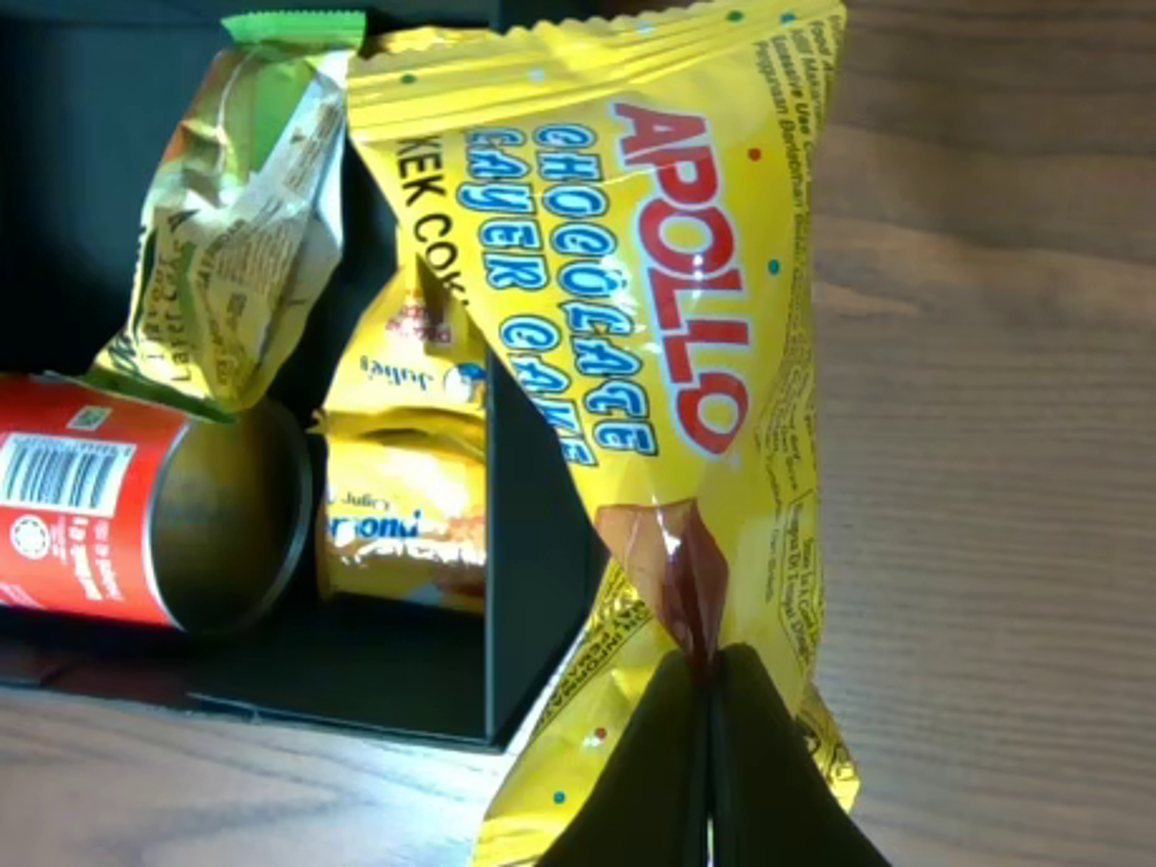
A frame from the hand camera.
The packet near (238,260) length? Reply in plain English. In real life, the packet near (238,260) is about 4.4 in long.
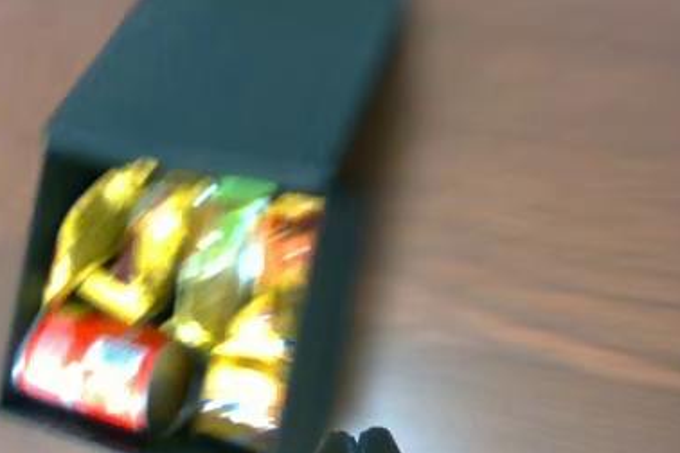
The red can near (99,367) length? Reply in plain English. In real life, the red can near (99,367) is about 4.2 in long.
